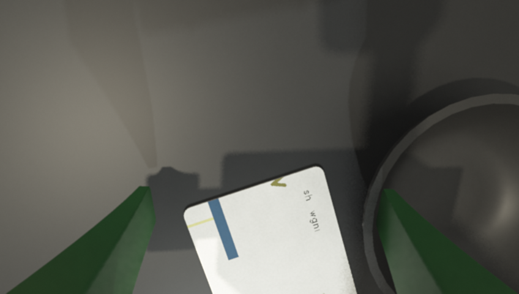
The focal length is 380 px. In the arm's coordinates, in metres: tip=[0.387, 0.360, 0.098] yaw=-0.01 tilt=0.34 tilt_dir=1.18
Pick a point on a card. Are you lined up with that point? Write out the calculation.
Card: at (272, 239)
Going straight down, the gripper lands at: (259, 188)
Offset right in the picture ≈ 0.005 m
Offset up in the picture ≈ -0.020 m
Picture right, in the arm's axes = (cos(yaw), sin(yaw)) = (cos(-0.01), sin(-0.01)) = (1.000, -0.010)
Picture up, in the arm's axes = (-sin(yaw), cos(yaw)) = (0.010, 1.000)
Move = offset right × picture right + offset up × picture up = 0.005 × (1.000, -0.010) + (-0.020) × (0.010, 1.000) = (0.005, -0.020) m
Target = tip + move = (0.387, 0.360) + (0.005, -0.020) = (0.392, 0.340) m
Distance to move = √(0.005² + (-0.020)²) = 0.021 m
Lined up (within 0.02 m)? 0.021 ≥ 0.02, so no
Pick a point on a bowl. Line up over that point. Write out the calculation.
Bowl: at (456, 184)
Going straight down, the gripper lands at: (259, 188)
Offset right in the picture ≈ 0.075 m
Offset up in the picture ≈ 0.001 m
Picture right, in the arm's axes = (cos(yaw), sin(yaw)) = (cos(-0.01), sin(-0.01)) = (1.000, -0.010)
Picture up, in the arm's axes = (-sin(yaw), cos(yaw)) = (0.010, 1.000)
Move = offset right × picture right + offset up × picture up = 0.075 × (1.000, -0.010) + 0.001 × (0.010, 1.000) = (0.075, 0.000) m
Target = tip + move = (0.387, 0.360) + (0.075, 0.000) = (0.462, 0.360) m
Distance to move = √(0.075² + 0.000²) = 0.075 m
Lined up already (within 0.02 m)? 0.075 ≥ 0.02, so no
